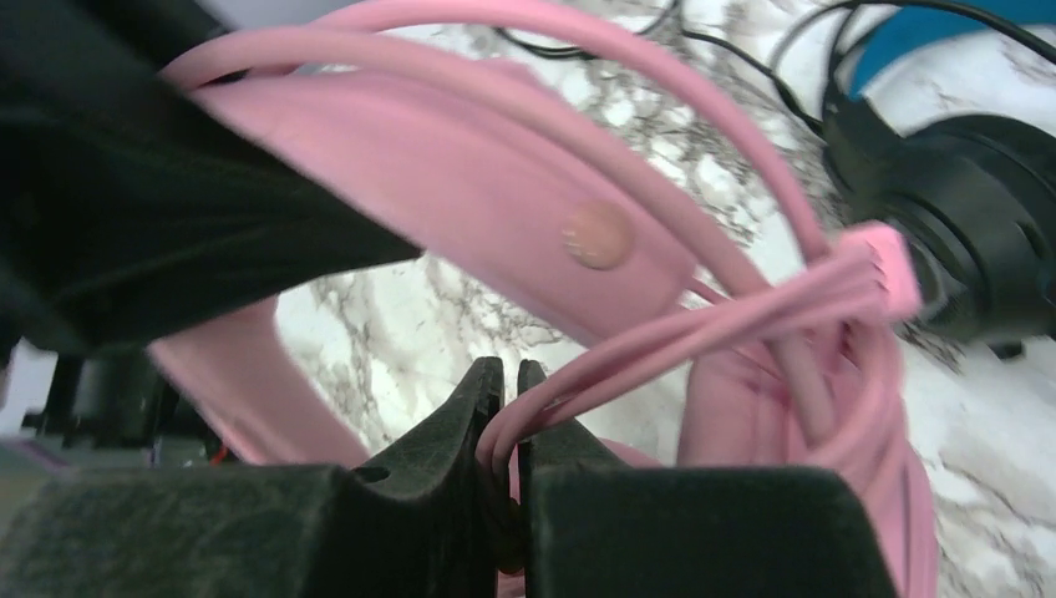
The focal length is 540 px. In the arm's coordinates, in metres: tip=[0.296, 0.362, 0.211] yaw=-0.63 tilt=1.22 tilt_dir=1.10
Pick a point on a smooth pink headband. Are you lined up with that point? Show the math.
Smooth pink headband: pixel (430, 133)
Where the gripper would land, going straight down: (657, 427)
Error right in the image ≈ 0.020 m, ignoring height (the point only appears left of the landing spot because of the viewpoint)
Error up in the image ≈ 0.024 m
Image right, in the arm's axes = (cos(yaw), sin(yaw)) = (cos(-0.63), sin(-0.63)) = (0.808, -0.589)
Image up, in the arm's axes = (-sin(yaw), cos(yaw)) = (0.589, 0.808)
Move = error right × image right + error up × image up = 0.020 × (0.808, -0.589) + 0.024 × (0.589, 0.808) = (0.030, 0.008) m
Goal = tip + move = (0.296, 0.362) + (0.030, 0.008) = (0.326, 0.370) m
Distance to move = √(0.030² + 0.008²) = 0.031 m
Lined up (within 0.02 m)? 0.031 ≥ 0.02, so no
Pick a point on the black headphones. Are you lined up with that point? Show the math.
Black headphones: pixel (955, 181)
Where the gripper would land, going straight down: (657, 427)
Error right in the image ≈ 0.141 m
Error up in the image ≈ 0.079 m
Image right, in the arm's axes = (cos(yaw), sin(yaw)) = (cos(-0.63), sin(-0.63)) = (0.808, -0.589)
Image up, in the arm's axes = (-sin(yaw), cos(yaw)) = (0.589, 0.808)
Move = error right × image right + error up × image up = 0.141 × (0.808, -0.589) + 0.079 × (0.589, 0.808) = (0.160, -0.019) m
Goal = tip + move = (0.296, 0.362) + (0.160, -0.019) = (0.456, 0.343) m
Distance to move = √(0.160² + (-0.019)²) = 0.161 m
Lined up (within 0.02 m)? 0.161 ≥ 0.02, so no
